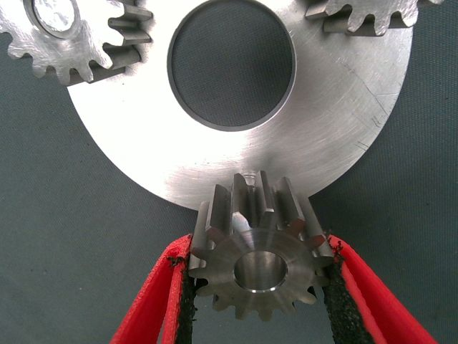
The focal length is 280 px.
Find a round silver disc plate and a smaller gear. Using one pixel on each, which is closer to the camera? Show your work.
Round silver disc plate: pixel (338, 104), depth ≈ 11.1 cm
Smaller gear: pixel (353, 17), depth ≈ 7.4 cm
Compare the depths: 7.4 < 11.1
Closer: smaller gear
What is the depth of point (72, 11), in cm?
7.6
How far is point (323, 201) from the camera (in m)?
0.14
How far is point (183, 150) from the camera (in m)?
0.12
